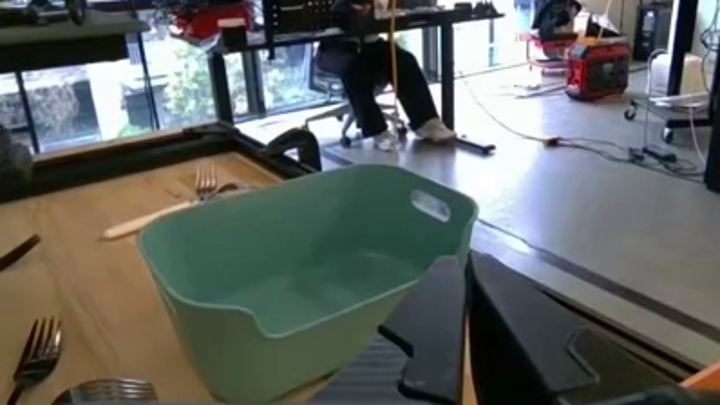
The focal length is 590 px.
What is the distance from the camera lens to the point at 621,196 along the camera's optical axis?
8.904 feet

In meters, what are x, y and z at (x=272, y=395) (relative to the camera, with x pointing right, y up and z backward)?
(-0.049, -0.110, -0.345)

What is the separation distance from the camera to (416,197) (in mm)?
460

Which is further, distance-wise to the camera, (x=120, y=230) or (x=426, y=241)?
(x=120, y=230)

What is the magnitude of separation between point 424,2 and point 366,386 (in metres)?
3.412

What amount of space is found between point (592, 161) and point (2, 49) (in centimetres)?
288.7

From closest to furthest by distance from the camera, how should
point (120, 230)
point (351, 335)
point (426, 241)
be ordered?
point (351, 335), point (426, 241), point (120, 230)

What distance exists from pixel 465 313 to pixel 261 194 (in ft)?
1.238

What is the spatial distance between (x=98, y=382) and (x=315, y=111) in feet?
11.812

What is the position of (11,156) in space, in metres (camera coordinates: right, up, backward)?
(-0.265, 0.036, -0.468)

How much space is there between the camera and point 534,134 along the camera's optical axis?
12.109ft

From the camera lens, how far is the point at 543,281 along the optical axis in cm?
209.7

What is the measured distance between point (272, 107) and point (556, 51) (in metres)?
2.534

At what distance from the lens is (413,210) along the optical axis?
46.7 centimetres

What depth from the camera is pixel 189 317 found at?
12.88 inches

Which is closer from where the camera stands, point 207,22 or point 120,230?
point 120,230

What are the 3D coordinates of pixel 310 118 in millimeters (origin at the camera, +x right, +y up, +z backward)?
(-308, 538, -3770)

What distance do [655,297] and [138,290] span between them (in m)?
1.897

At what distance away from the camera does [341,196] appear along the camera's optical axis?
484mm

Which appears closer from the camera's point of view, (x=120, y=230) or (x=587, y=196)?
(x=120, y=230)

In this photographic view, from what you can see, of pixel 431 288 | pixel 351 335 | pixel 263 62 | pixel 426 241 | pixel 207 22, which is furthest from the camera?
pixel 263 62

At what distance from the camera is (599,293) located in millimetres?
1982

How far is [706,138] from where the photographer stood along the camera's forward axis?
3.277 meters
